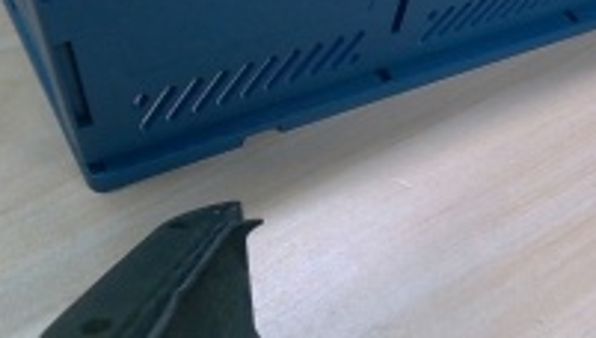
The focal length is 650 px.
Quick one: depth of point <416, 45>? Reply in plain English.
The depth is 19.1 centimeters.

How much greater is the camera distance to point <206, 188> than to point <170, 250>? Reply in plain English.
Approximately 8.7 centimeters.

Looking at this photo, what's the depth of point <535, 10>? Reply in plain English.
Point <535, 10> sits about 20.8 centimeters away.

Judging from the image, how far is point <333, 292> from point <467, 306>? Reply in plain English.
Just about 3.5 centimeters.

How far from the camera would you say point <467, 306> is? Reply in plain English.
16.0 centimeters or so.

